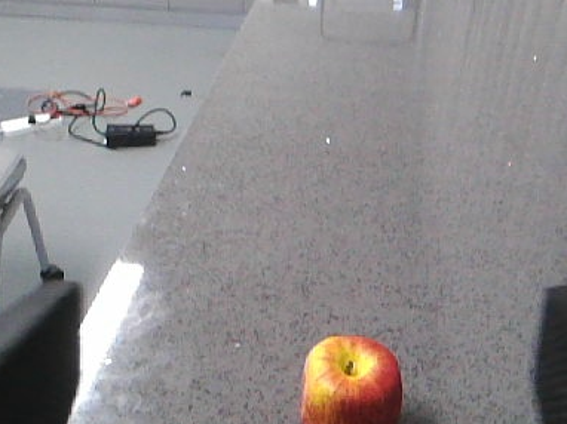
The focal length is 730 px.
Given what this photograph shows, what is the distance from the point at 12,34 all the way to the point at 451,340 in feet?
11.99

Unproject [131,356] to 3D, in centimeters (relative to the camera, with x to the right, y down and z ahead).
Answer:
(-11.8, 11.2, 58.9)

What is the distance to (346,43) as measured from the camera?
4.094 ft

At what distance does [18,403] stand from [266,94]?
969mm

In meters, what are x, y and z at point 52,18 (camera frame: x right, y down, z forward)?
(-1.261, -1.062, 4.011)

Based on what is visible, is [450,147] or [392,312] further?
[450,147]

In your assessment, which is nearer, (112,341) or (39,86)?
(112,341)

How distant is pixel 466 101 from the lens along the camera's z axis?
1.03m

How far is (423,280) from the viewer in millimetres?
673

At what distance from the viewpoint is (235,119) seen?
0.97 metres

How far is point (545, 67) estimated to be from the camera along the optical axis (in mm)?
1159

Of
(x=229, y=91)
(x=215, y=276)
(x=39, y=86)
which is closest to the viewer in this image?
(x=215, y=276)

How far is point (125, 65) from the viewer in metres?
3.40

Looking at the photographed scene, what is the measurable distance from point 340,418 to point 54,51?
3416 mm

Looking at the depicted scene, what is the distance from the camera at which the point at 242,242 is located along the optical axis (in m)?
0.72

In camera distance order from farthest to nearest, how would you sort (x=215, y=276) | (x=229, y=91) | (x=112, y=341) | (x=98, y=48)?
(x=98, y=48), (x=229, y=91), (x=215, y=276), (x=112, y=341)

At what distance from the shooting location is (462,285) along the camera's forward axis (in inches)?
26.24

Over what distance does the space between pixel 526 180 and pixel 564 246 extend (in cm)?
13.3

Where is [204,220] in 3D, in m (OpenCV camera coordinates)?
(-0.081, 0.008, 0.757)

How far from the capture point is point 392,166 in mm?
860

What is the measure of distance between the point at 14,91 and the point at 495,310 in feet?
9.54

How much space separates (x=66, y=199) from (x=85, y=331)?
6.111 feet

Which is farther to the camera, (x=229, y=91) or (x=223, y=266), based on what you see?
(x=229, y=91)
